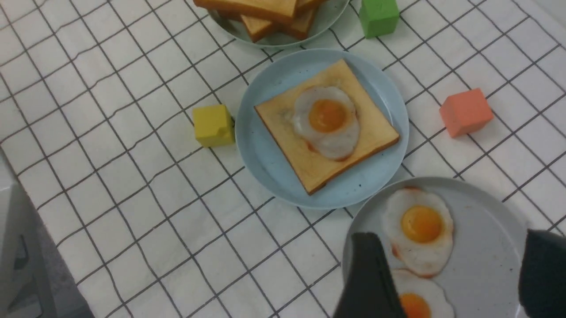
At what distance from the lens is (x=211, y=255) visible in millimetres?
420

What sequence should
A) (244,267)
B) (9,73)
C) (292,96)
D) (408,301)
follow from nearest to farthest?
(408,301)
(244,267)
(292,96)
(9,73)

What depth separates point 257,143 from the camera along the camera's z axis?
45.4 centimetres

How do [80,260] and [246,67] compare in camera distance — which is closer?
[80,260]

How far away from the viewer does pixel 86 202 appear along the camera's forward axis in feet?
1.46

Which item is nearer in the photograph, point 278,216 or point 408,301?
point 408,301

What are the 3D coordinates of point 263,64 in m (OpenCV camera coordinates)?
(-0.034, -0.123, 0.484)

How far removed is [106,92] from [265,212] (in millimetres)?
245

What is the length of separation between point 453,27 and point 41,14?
525 millimetres

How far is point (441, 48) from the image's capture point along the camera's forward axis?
47.7cm

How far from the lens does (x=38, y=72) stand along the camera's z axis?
1.640 ft

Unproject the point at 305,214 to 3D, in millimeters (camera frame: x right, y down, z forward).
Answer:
(15, 52, 428)

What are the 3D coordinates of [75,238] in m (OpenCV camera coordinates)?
(-0.232, 0.078, 0.434)

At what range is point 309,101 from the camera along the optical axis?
0.44 meters

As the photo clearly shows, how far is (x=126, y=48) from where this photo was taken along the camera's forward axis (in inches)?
19.78

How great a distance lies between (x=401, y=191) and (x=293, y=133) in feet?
0.43

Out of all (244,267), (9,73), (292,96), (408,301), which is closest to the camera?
(408,301)

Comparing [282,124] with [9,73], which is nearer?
[282,124]

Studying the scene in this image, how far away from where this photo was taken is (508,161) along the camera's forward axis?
1.416ft

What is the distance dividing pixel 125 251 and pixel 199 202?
0.302 feet

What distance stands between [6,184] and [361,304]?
49.6 centimetres

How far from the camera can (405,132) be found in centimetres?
43.3

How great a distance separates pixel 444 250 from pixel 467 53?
0.23 m
